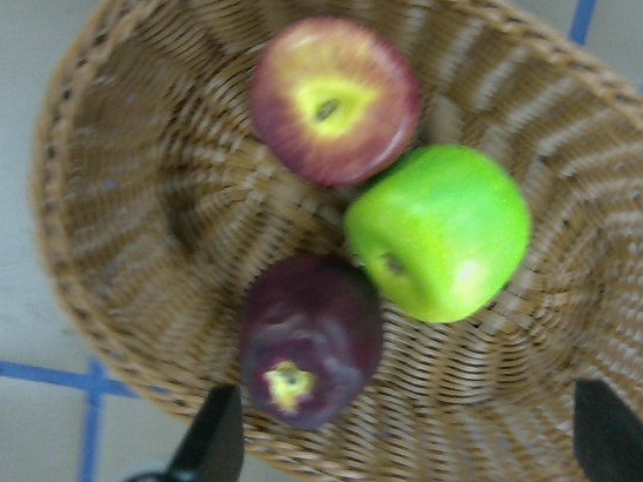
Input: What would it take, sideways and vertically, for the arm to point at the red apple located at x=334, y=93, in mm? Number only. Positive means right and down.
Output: -24, -94
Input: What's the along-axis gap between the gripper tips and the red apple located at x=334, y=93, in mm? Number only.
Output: 74
